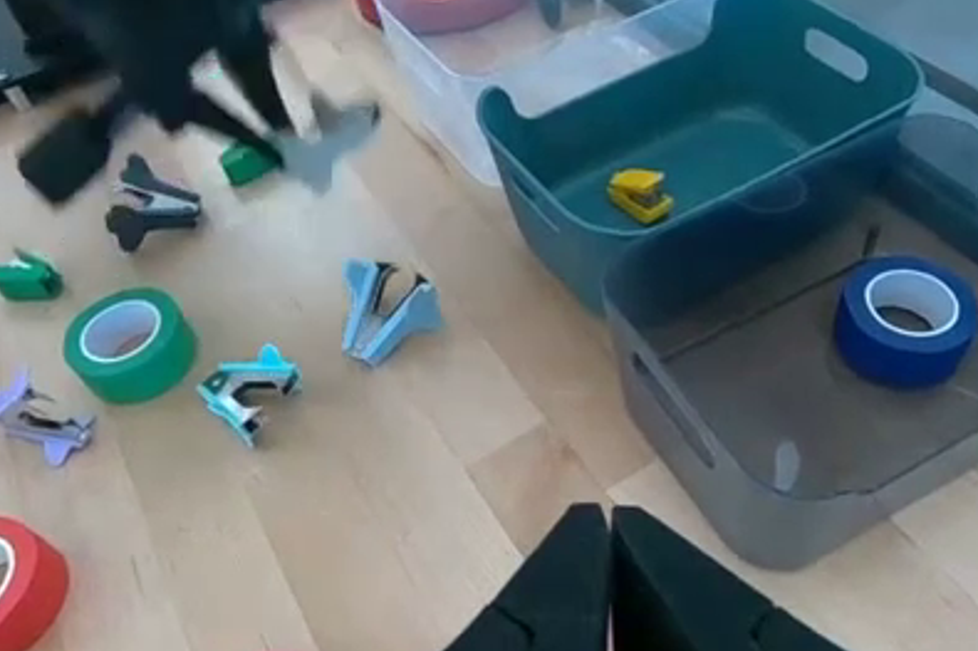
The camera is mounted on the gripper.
Prompt: The blue-looking tape at x=900, y=357 less wide than 1in? (yes/no)
Response: no

Prompt: Report the depth value at the blue-looking tape at x=900, y=357. Roughly is fine. Answer in a sentence.
Response: The blue-looking tape at x=900, y=357 is at a depth of 15in.

